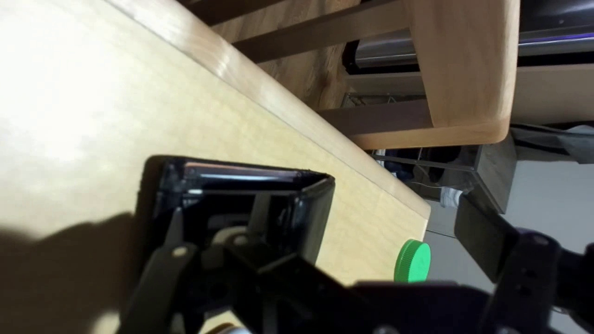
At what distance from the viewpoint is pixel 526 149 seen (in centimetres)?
143.5

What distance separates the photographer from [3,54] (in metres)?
0.11

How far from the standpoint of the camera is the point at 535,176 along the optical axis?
4.716ft

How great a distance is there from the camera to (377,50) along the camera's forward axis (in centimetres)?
138.6

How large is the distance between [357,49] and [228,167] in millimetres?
1416

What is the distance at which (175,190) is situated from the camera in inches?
6.14

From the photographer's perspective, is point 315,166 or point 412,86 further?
point 412,86

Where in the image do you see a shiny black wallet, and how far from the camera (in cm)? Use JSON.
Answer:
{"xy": [241, 185], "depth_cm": 17.9}

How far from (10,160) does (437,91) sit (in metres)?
0.25

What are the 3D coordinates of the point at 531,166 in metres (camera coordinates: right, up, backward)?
(0.991, 0.005, -1.462)

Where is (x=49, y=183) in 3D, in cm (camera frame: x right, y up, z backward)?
(-9.5, -0.6, -12.9)

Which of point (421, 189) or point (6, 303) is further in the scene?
point (421, 189)

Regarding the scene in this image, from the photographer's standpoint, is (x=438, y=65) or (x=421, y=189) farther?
(x=421, y=189)

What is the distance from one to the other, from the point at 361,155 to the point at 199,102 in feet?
0.53

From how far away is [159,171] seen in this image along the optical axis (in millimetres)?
158

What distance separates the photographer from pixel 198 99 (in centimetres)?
16.9

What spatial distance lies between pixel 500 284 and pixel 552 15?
1261mm

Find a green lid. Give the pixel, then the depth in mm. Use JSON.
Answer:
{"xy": [413, 261], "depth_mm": 376}

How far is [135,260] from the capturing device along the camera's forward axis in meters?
0.16
